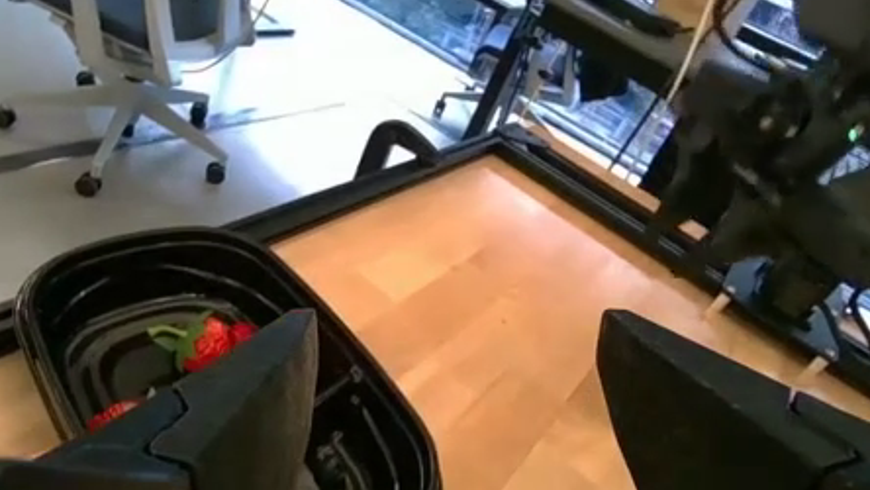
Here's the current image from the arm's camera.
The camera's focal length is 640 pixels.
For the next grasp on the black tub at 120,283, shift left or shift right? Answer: Left.
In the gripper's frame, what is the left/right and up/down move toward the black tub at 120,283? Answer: Left by 17.1 cm and down by 9.8 cm.
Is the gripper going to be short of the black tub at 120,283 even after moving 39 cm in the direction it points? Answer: No.
